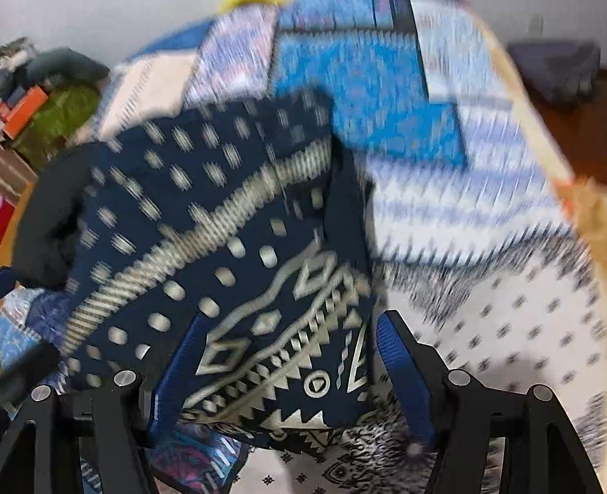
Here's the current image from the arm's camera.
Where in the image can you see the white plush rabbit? I don't see the white plush rabbit anywhere in the frame.
Locate a quilt and estimate the distance from the camera (cm). (498, 299), 16.1 centimeters
